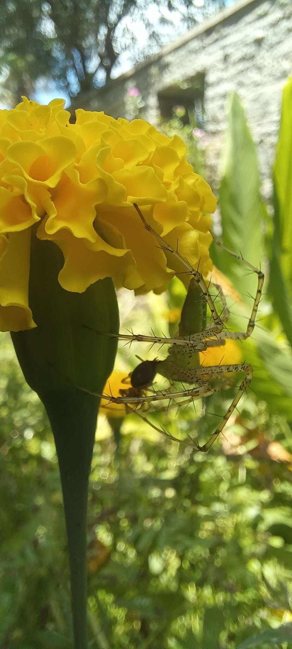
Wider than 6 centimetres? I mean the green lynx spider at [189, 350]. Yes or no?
No.
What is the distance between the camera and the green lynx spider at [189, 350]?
Approximately 10.0 centimetres.
